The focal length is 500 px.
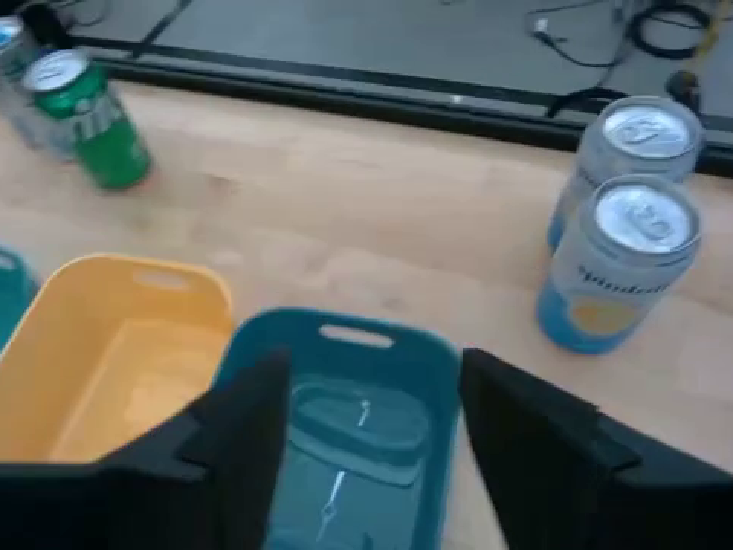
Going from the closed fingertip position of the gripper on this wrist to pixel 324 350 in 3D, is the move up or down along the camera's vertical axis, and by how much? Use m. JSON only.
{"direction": "down", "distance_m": 0.032}

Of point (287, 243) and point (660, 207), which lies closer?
point (660, 207)

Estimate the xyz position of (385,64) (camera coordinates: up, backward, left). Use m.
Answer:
(0.817, -1.937, -0.071)

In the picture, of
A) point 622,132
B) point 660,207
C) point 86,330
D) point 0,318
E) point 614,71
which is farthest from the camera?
point 614,71

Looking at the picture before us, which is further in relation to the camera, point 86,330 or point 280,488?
point 86,330

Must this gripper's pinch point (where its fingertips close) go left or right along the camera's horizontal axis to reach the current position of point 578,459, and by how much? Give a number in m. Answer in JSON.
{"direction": "right", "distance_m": 0.025}

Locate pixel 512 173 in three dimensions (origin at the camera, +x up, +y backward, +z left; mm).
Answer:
(92, -462, -132)

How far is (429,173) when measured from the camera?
0.47 metres

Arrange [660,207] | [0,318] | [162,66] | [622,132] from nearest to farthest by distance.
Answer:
[660,207] < [622,132] < [0,318] < [162,66]

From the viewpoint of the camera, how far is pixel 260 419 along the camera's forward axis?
0.08m

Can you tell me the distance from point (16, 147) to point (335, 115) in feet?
1.22

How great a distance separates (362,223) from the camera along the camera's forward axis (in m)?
0.44

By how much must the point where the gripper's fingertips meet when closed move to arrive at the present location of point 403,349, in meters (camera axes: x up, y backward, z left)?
(-0.027, -0.201, -0.020)

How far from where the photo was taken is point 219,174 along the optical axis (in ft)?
1.60

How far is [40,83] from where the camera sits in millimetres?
392

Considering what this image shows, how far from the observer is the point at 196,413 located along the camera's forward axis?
7.1 centimetres

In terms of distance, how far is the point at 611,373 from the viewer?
355mm

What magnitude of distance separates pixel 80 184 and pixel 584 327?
1.608 ft

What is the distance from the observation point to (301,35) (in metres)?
2.07

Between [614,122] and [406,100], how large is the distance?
232 mm

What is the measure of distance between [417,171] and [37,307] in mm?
333

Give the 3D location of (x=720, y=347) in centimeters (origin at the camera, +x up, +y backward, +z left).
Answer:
(-5.1, -36.1, -24.6)

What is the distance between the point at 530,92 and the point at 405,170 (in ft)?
4.98

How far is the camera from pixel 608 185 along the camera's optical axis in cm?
29.5

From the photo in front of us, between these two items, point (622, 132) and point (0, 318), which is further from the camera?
point (0, 318)

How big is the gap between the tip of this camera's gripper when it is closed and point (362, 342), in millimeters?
211

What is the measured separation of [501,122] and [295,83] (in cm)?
22.3
